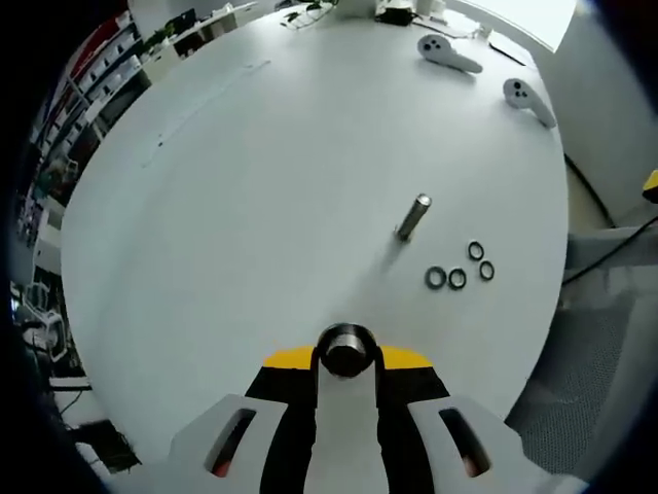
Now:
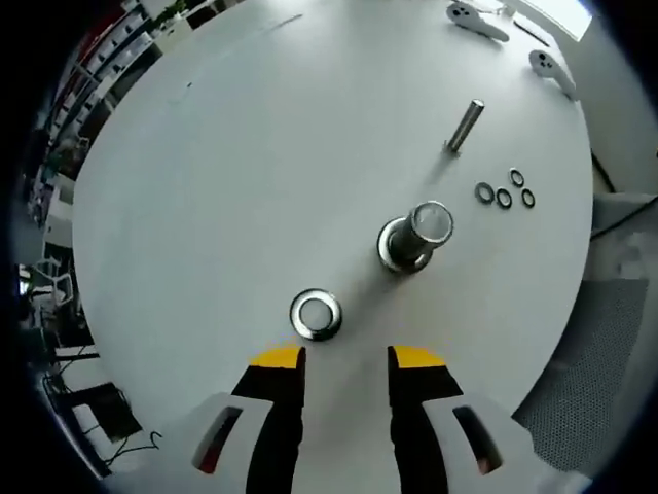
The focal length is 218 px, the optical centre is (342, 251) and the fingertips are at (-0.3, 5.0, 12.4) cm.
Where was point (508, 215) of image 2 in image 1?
[462, 295]
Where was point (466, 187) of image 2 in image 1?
[415, 276]
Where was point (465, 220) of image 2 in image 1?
[412, 312]
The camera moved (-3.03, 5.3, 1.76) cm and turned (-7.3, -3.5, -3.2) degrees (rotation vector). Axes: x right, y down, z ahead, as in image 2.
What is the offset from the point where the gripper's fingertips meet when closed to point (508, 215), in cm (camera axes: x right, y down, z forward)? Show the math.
Match in image 1: (462, 295)
Lens distortion: too large to triangulate
Depth by eye: about 14.3 cm
Right of the camera: about 13.9 cm
Down from the camera: about -3.0 cm
Offset = (right, down, depth) - fingertips = (13.9, -3.0, 14.3) - (-0.3, 5.0, 12.4) = (14.2, -8.0, 1.9) cm
Between the fingers? no
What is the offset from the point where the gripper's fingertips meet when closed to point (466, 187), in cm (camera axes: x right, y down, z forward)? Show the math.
Match in image 1: (415, 276)
Lens distortion: too large to triangulate
Depth by eye: about 15.0 cm
Right of the camera: about 9.9 cm
Down from the camera: about -5.1 cm
Offset = (right, down, depth) - fingertips = (9.9, -5.1, 15.0) - (-0.3, 5.0, 12.4) = (10.2, -10.1, 2.6) cm
Between the fingers? no
